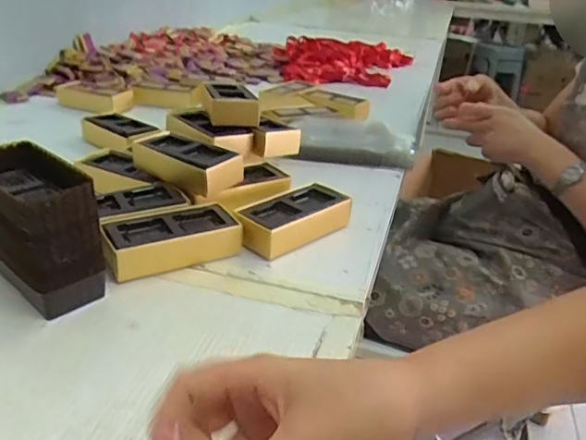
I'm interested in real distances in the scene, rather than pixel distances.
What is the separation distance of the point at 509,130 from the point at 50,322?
64.3cm

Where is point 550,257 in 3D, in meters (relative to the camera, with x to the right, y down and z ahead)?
(0.381, 0.055, 0.786)

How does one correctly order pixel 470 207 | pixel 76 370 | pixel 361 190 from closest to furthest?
1. pixel 76 370
2. pixel 361 190
3. pixel 470 207

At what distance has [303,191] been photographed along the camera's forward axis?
0.557 meters

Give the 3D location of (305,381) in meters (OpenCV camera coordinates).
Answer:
(0.005, 0.071, 0.234)

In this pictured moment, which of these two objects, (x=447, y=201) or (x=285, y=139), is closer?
(x=285, y=139)

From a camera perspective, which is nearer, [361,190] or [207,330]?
[207,330]

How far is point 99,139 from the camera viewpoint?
2.319ft

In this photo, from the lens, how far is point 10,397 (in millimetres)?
334

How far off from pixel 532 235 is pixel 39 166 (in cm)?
68.5

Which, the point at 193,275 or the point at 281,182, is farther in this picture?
the point at 281,182

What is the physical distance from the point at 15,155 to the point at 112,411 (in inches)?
9.40

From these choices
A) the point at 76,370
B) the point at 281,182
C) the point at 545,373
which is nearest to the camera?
the point at 545,373

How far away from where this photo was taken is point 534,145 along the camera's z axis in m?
0.746

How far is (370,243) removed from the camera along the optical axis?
1.727 ft

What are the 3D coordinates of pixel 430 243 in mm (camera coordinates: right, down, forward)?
(229, 39, 887)

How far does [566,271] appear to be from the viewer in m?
0.778

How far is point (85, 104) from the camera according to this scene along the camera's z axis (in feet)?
2.794

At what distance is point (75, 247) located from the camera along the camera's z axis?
38.9 cm

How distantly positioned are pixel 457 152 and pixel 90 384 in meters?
1.463

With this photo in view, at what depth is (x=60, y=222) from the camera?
37.3cm

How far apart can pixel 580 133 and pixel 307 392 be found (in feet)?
2.306

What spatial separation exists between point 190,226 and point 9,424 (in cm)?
21.8
